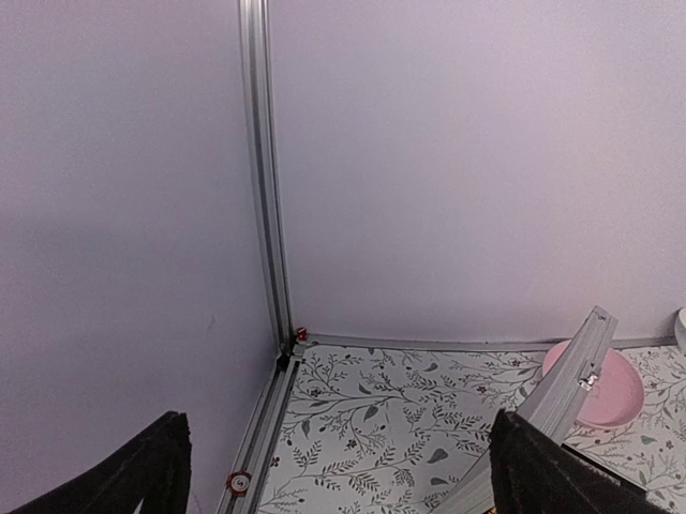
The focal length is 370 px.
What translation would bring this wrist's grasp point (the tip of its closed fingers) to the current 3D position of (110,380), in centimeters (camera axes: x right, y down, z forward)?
(-17.6, 4.7, 13.8)

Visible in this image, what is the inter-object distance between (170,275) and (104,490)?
11.60 inches

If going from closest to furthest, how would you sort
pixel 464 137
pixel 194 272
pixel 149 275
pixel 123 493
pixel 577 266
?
pixel 123 493 → pixel 149 275 → pixel 194 272 → pixel 464 137 → pixel 577 266

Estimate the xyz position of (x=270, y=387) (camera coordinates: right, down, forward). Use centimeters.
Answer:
(-11.6, 22.8, 58.1)

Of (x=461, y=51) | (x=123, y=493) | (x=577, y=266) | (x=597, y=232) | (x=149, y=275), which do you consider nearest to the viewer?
(x=123, y=493)

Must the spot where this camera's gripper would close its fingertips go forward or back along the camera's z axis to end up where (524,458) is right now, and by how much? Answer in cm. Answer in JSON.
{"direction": "back", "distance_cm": 2.2}

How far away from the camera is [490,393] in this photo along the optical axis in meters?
0.51

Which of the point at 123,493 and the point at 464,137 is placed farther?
the point at 464,137

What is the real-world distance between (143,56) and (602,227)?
65.3 centimetres

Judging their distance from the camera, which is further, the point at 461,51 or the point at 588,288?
the point at 588,288

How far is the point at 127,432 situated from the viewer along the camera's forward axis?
0.24 metres

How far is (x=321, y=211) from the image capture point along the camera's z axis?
0.55m

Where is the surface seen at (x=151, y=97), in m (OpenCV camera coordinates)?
(-0.160, -0.131, 0.264)

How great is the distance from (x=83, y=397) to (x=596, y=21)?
2.305ft

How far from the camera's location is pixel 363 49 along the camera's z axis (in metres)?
0.43

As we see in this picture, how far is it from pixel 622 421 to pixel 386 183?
0.53 meters

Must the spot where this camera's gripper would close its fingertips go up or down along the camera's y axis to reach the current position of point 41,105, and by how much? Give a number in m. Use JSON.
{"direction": "up", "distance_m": 0.138}

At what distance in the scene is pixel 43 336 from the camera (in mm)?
169

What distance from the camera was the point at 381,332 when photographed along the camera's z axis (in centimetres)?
64.4

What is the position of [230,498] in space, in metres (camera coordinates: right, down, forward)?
(-0.148, 0.335, 0.405)

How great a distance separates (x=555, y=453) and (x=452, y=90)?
468 mm

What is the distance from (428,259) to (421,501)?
1.161ft

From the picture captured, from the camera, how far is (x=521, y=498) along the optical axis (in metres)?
0.07

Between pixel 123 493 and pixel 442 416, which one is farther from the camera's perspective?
pixel 442 416

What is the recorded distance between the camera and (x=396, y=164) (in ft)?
1.64

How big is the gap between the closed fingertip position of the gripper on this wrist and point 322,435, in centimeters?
42.1

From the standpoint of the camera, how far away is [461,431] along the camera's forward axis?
45.5cm
